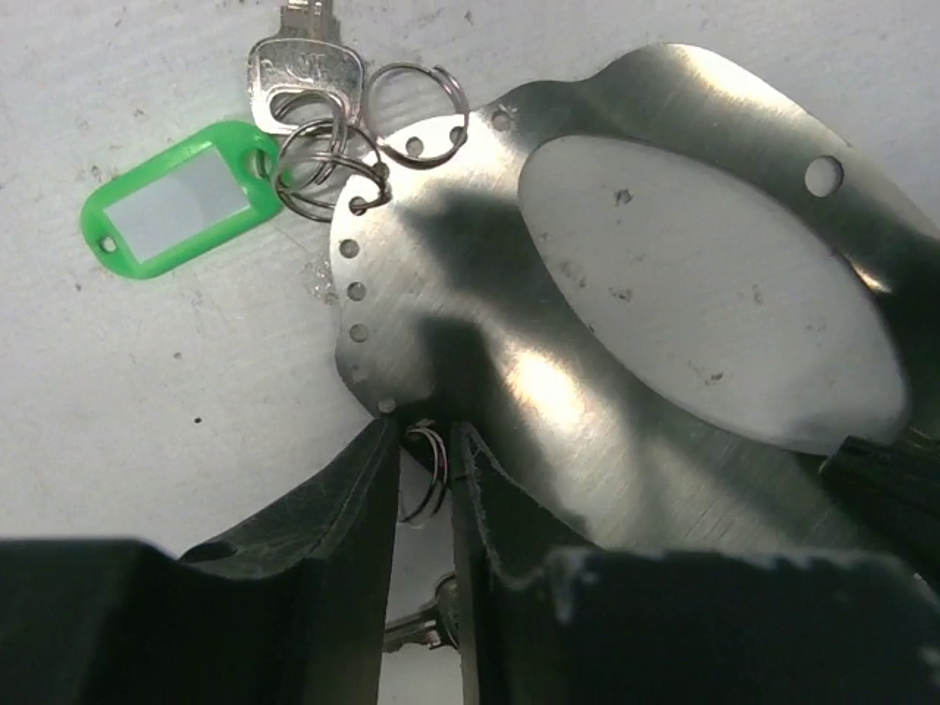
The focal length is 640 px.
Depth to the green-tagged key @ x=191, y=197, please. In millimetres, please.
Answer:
140mm
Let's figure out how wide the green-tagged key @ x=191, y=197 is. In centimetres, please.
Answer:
2.2cm
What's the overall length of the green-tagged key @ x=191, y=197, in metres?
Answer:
0.048m
